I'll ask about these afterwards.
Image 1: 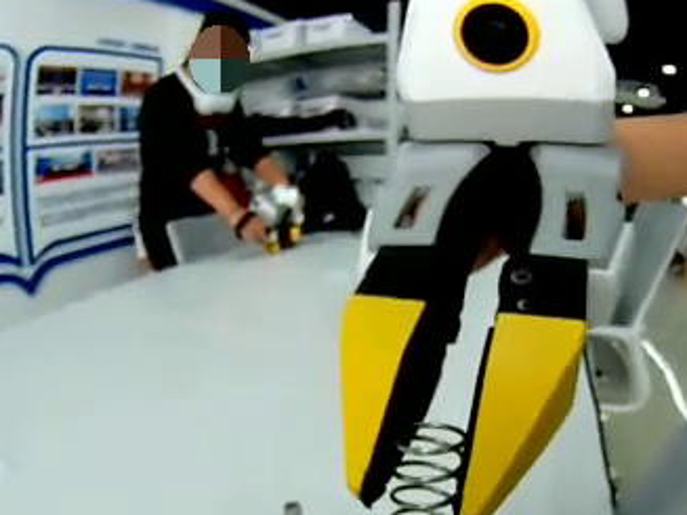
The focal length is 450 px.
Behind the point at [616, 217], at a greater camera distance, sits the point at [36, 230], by one hundred seventy-five centimetres.
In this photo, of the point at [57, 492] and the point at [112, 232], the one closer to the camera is the point at [57, 492].
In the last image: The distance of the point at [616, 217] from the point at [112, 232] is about two hundred sixty-one centimetres.
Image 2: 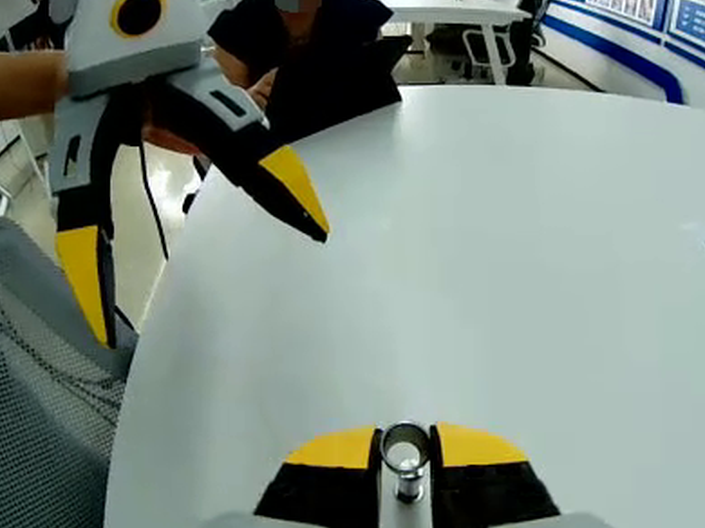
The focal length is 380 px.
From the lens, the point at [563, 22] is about two hundred seventy-nine centimetres away.
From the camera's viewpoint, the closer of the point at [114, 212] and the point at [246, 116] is the point at [246, 116].
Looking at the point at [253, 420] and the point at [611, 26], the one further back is the point at [611, 26].
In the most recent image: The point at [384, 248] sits thirty-four centimetres from the camera.
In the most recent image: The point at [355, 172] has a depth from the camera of forty-four centimetres.
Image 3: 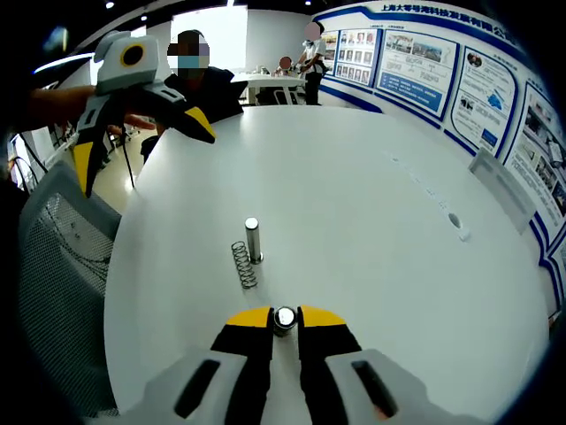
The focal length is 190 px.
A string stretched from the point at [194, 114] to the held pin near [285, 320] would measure twenty centimetres.
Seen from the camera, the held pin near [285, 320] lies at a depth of eleven centimetres.
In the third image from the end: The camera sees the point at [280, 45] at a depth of two hundred fifty-five centimetres.
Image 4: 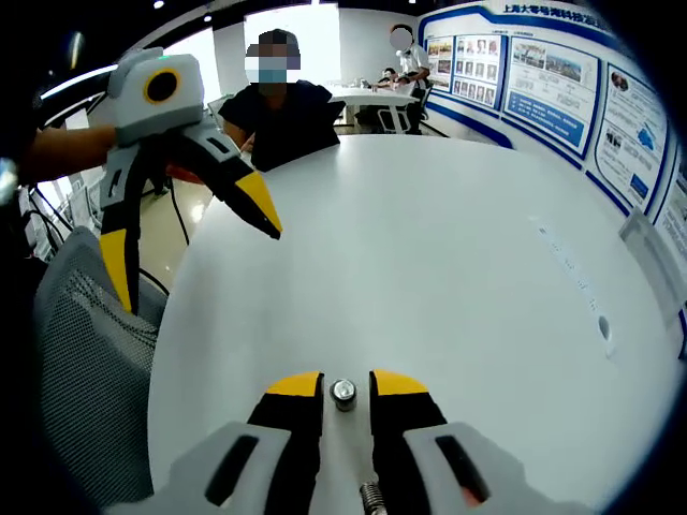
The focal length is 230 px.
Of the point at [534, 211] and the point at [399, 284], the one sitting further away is the point at [534, 211].
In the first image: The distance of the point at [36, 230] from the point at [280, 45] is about one hundred seventy-three centimetres.
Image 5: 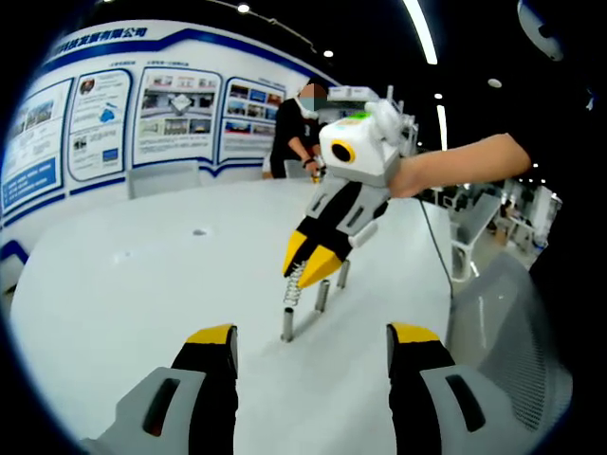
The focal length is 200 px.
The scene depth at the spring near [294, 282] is twenty centimetres.
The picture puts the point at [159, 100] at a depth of one hundred twenty-two centimetres.
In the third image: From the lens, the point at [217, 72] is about sixty-five centimetres away.
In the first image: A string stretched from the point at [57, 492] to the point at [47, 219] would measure two hundred seven centimetres.
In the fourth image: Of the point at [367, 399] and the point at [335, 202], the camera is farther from the point at [335, 202].
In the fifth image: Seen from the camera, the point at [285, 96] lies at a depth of two hundred thirty-seven centimetres.
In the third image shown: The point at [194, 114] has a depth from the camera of fifteen centimetres.
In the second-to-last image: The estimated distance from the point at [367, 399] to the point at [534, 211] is forty-six centimetres.
